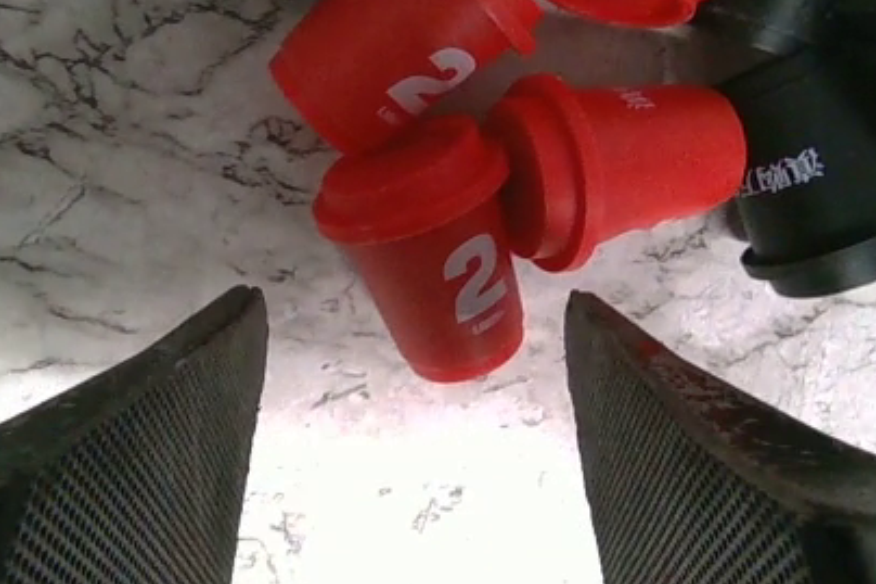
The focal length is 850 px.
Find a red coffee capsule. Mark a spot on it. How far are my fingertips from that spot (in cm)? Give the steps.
Where the fingertips would meet: at (386, 307), depth: about 15.0 cm
Red coffee capsule: at (410, 211), depth: about 14.0 cm
Ahead = object depth - fingertip depth = 14.0 - 15.0 = -1.0 cm
Right of the fingertips: about 0.4 cm
Down from the fingertips: about -1.7 cm
Total distance = sqrt(ahead^2 + right^2 + down^2) = sqrt((-1.0)^2 + 0.4^2 + (-1.7)^2) = 2.0 cm
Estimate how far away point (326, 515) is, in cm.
18.2
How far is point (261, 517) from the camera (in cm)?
18.0
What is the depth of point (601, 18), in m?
0.164
